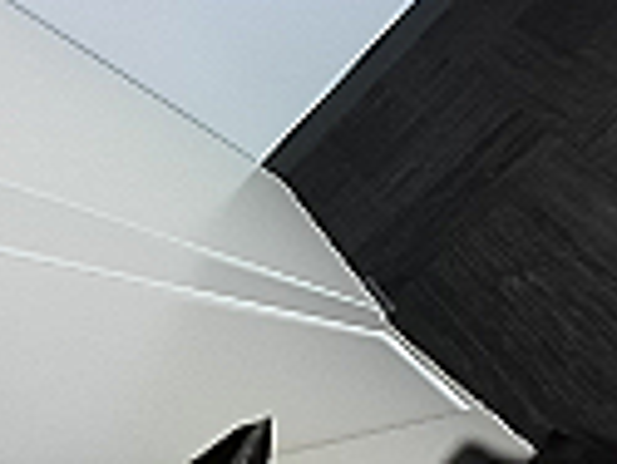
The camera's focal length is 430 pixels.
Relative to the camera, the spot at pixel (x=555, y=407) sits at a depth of 29.5 inches.
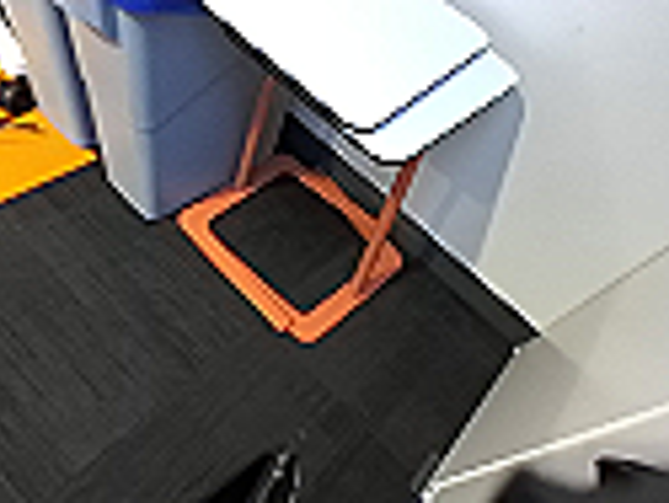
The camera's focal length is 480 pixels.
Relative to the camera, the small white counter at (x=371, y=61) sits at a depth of 28.3 inches.
